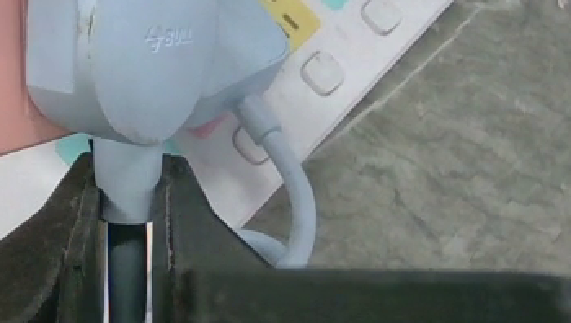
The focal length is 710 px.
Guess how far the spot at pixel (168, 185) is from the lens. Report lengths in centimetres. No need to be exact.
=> 12 centimetres
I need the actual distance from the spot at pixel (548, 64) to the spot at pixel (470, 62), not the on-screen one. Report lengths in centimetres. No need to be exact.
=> 5 centimetres
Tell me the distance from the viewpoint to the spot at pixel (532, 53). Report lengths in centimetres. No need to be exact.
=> 38 centimetres
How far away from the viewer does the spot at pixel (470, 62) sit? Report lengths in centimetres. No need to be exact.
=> 36 centimetres
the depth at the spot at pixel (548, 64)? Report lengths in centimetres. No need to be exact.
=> 38 centimetres
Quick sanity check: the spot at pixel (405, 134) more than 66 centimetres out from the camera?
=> no
